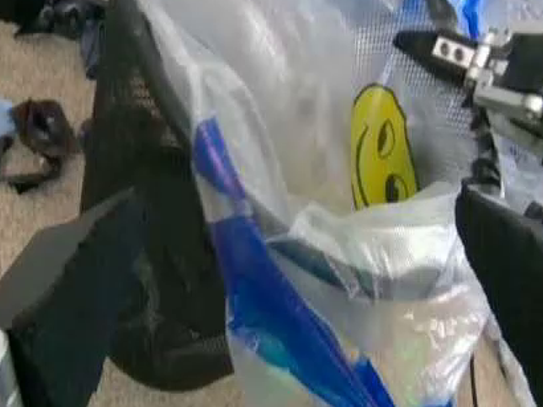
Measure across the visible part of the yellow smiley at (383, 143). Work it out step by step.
Real size ≈ 4.1 cm
Edges: (351, 149), (407, 139)
Size in pixels = √((407 − 351)² + (149 − 139)²) = 57 px
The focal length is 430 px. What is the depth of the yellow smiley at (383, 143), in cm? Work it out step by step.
Distance from the camera = focal length × real size ÷ size in pixels = 430 × 4.1 ÷ 57 = 30.9 cm
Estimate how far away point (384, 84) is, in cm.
31.3
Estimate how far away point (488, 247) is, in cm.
11.3
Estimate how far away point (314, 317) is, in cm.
16.6
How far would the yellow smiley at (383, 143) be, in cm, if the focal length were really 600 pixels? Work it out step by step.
Distance from the camera = focal length × real size ÷ size in pixels = 600 × 4.1 ÷ 57 = 43.2 cm
